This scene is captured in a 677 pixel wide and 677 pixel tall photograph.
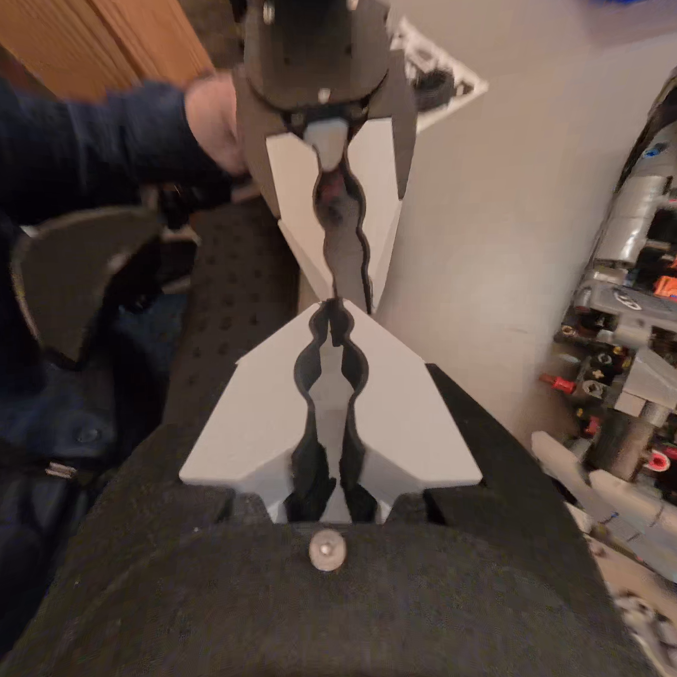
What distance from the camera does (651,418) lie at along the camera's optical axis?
124mm

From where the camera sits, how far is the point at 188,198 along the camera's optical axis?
307 mm

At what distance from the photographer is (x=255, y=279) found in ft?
0.82

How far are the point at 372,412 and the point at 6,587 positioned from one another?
0.30 metres

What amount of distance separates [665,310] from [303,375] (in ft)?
0.39

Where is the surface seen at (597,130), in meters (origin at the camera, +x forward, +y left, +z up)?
(0.231, -0.190, 0.153)

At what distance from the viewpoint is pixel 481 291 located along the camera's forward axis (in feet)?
0.70

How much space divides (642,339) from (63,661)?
14.5 cm

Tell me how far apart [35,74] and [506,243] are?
0.64 meters

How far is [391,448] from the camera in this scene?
7.0 centimetres

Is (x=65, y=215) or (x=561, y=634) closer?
(x=561, y=634)

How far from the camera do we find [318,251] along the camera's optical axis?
0.568 feet

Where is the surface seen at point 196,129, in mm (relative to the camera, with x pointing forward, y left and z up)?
(274, 127, 187)

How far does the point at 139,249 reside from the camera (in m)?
0.19

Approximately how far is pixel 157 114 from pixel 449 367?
33.3 centimetres

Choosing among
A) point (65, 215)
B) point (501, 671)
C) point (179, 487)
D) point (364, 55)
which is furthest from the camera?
point (65, 215)

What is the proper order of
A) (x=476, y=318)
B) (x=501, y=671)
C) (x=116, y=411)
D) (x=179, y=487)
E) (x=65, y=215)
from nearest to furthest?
(x=501, y=671) < (x=179, y=487) < (x=476, y=318) < (x=116, y=411) < (x=65, y=215)

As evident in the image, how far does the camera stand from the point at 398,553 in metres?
0.05

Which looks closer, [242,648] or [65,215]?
[242,648]

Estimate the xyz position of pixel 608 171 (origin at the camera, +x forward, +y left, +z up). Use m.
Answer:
(0.217, -0.186, 0.115)

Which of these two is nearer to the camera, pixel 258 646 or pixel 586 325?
pixel 258 646

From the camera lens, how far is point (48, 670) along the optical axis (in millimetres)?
38

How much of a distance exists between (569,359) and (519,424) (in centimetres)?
4.8
